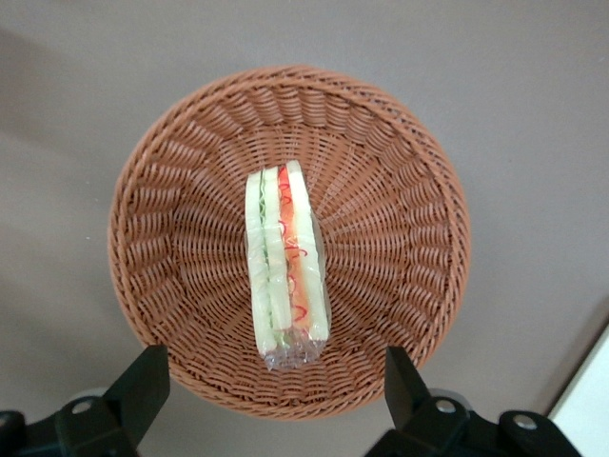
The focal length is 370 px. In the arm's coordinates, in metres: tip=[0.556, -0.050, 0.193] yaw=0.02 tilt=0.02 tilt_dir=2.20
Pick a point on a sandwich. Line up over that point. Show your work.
Sandwich: pixel (284, 267)
Spot straight below the gripper: (289, 297)
Offset right in the picture ≈ -0.004 m
Offset up in the picture ≈ 0.018 m
Picture right, in the arm's axes = (cos(yaw), sin(yaw)) = (cos(0.02), sin(0.02)) = (1.000, 0.020)
Picture up, in the arm's axes = (-sin(yaw), cos(yaw)) = (-0.020, 1.000)
Move = offset right × picture right + offset up × picture up = -0.004 × (1.000, 0.020) + 0.018 × (-0.020, 1.000) = (-0.004, 0.018) m
New position = tip + move = (0.556, -0.050) + (-0.004, 0.018) = (0.552, -0.032) m
Distance to move = √((-0.004)² + 0.018²) = 0.018 m
Lined up to begin with (within 0.02 m)? 0.018 < 0.02, so yes
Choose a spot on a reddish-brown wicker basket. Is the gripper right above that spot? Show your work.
Reddish-brown wicker basket: pixel (180, 151)
Spot straight below the gripper: (289, 297)
Offset right in the picture ≈ -0.093 m
Offset up in the picture ≈ 0.100 m
Picture right, in the arm's axes = (cos(yaw), sin(yaw)) = (cos(0.02), sin(0.02)) = (1.000, 0.020)
Picture up, in the arm's axes = (-sin(yaw), cos(yaw)) = (-0.020, 1.000)
Move = offset right × picture right + offset up × picture up = -0.093 × (1.000, 0.020) + 0.100 × (-0.020, 1.000) = (-0.095, 0.098) m
New position = tip + move = (0.556, -0.050) + (-0.095, 0.098) = (0.461, 0.048) m
Distance to move = √((-0.095)² + 0.098²) = 0.136 m
Lined up (within 0.02 m)? 0.136 ≥ 0.02, so no
